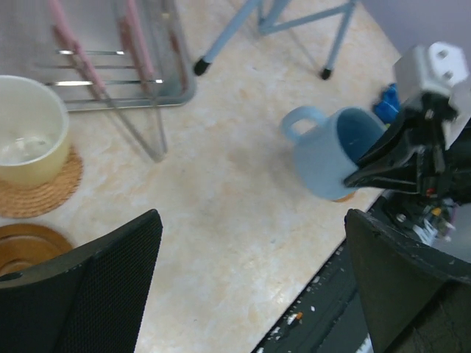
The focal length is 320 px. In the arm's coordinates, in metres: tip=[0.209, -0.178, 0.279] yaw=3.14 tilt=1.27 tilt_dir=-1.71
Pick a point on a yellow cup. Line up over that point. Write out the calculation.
Yellow cup: at (1, 119)
Where the gripper would land: (163, 268)
Error right in the picture ~ -0.177 m
Error up in the picture ~ 0.128 m
Picture right, in the arm's axes = (cos(yaw), sin(yaw)) = (cos(3.14), sin(3.14)) = (-1.000, 0.002)
Picture up, in the arm's axes = (-sin(yaw), cos(yaw)) = (-0.002, -1.000)
Move = error right * picture right + error up * picture up = -0.177 * (-1.000, 0.002) + 0.128 * (-0.002, -1.000) = (0.177, -0.128) m
Goal = tip + move = (0.209, -0.178) + (0.177, -0.128) = (0.386, -0.306) m
Length of the move = sqrt(0.177**2 + (-0.128)**2) = 0.218 m
Already lined up (within 0.02 m)? 0.218 >= 0.02, so no
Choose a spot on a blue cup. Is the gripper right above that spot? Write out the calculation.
Blue cup: at (333, 145)
Where the gripper would land: (163, 268)
Error right in the picture ~ 0.155 m
Error up in the picture ~ 0.129 m
Picture right, in the arm's axes = (cos(yaw), sin(yaw)) = (cos(3.14), sin(3.14)) = (-1.000, 0.002)
Picture up, in the arm's axes = (-sin(yaw), cos(yaw)) = (-0.002, -1.000)
Move = error right * picture right + error up * picture up = 0.155 * (-1.000, 0.002) + 0.129 * (-0.002, -1.000) = (-0.155, -0.129) m
Goal = tip + move = (0.209, -0.178) + (-0.155, -0.129) = (0.054, -0.307) m
Length of the move = sqrt((-0.155)**2 + (-0.129)**2) = 0.202 m
Lined up (within 0.02 m)? 0.202 >= 0.02, so no
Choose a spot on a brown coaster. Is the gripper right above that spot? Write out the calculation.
Brown coaster: at (8, 200)
Where the gripper would land: (163, 268)
Error right in the picture ~ -0.166 m
Error up in the picture ~ 0.061 m
Picture right, in the arm's axes = (cos(yaw), sin(yaw)) = (cos(3.14), sin(3.14)) = (-1.000, 0.002)
Picture up, in the arm's axes = (-sin(yaw), cos(yaw)) = (-0.002, -1.000)
Move = error right * picture right + error up * picture up = -0.166 * (-1.000, 0.002) + 0.061 * (-0.002, -1.000) = (0.166, -0.061) m
Goal = tip + move = (0.209, -0.178) + (0.166, -0.061) = (0.375, -0.239) m
Length of the move = sqrt(0.166**2 + (-0.061)**2) = 0.177 m
Lined up (within 0.02 m)? 0.177 >= 0.02, so no
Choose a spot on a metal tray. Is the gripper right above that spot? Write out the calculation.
Metal tray: at (10, 48)
Where the gripper would land: (163, 268)
Error right in the picture ~ -0.206 m
Error up in the picture ~ 0.243 m
Picture right, in the arm's axes = (cos(yaw), sin(yaw)) = (cos(3.14), sin(3.14)) = (-1.000, 0.002)
Picture up, in the arm's axes = (-sin(yaw), cos(yaw)) = (-0.002, -1.000)
Move = error right * picture right + error up * picture up = -0.206 * (-1.000, 0.002) + 0.243 * (-0.002, -1.000) = (0.206, -0.243) m
Goal = tip + move = (0.209, -0.178) + (0.206, -0.243) = (0.415, -0.421) m
Length of the move = sqrt(0.206**2 + (-0.243)**2) = 0.319 m
Lined up (within 0.02 m)? 0.319 >= 0.02, so no
